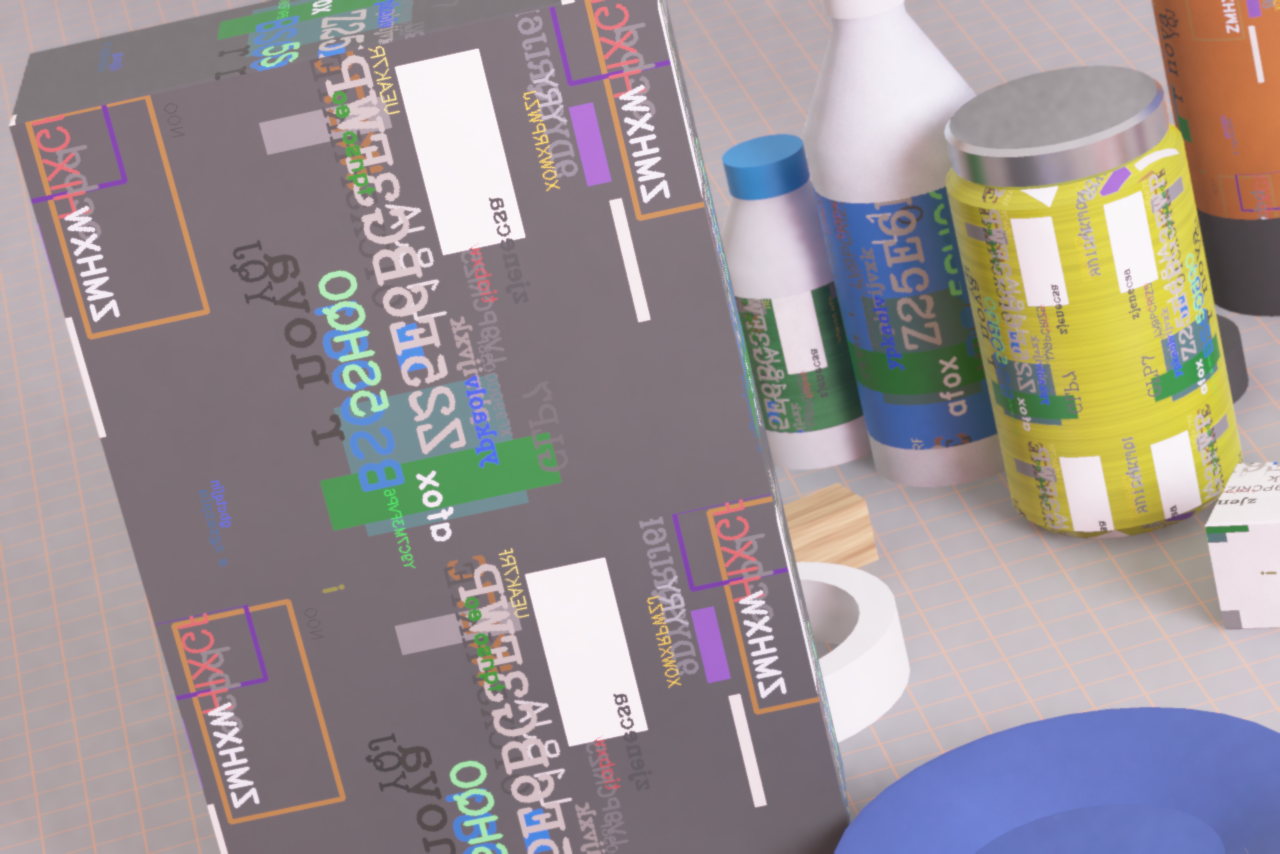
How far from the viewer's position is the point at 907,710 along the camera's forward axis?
5.173ft

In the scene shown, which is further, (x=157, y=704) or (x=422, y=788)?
(x=157, y=704)

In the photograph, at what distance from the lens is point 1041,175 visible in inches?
63.10

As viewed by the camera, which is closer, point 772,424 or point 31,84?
point 31,84

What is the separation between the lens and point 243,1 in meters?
2.442

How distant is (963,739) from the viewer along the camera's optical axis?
61.01 inches

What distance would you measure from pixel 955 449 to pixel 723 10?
0.583 meters

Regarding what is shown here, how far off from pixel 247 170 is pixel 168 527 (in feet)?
0.384

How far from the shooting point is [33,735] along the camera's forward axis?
1707mm

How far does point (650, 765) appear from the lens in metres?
1.479

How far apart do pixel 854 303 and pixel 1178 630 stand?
196 millimetres

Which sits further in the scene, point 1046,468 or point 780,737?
point 1046,468

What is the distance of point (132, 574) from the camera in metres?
1.816

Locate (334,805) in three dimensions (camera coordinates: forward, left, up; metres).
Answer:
(1.482, 0.094, -0.116)

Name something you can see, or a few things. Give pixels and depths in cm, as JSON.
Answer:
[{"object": "jar", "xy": [1092, 301], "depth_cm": 161.7}]

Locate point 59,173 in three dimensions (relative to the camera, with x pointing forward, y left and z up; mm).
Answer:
(1398, 169, 74)

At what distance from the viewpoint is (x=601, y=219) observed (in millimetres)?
1408

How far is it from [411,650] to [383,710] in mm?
22
